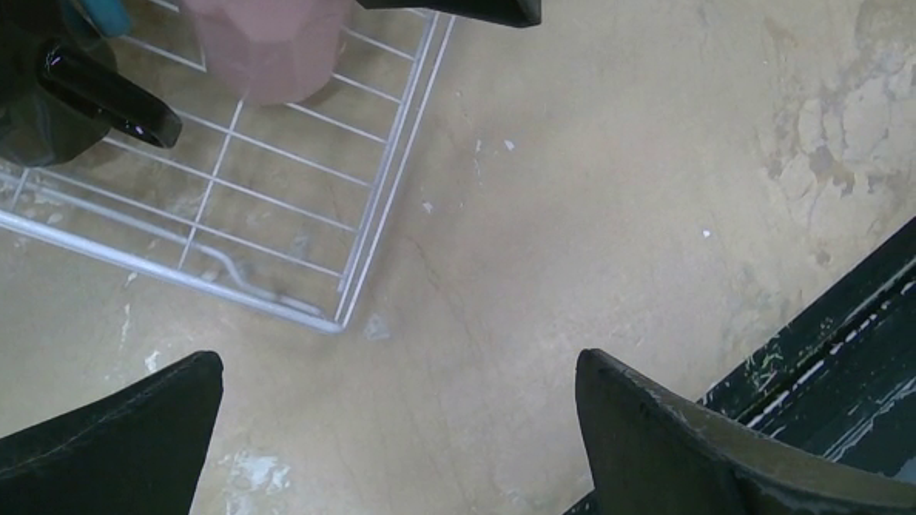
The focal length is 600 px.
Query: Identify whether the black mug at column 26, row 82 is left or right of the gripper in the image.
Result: I'd say left.
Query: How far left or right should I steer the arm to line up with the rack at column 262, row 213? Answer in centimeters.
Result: Maybe 9.3 cm left.
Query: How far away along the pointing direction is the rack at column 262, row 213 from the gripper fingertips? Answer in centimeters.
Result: The rack at column 262, row 213 is 19.0 cm ahead.
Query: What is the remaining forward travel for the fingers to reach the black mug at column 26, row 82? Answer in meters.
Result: Approx. 0.123 m.
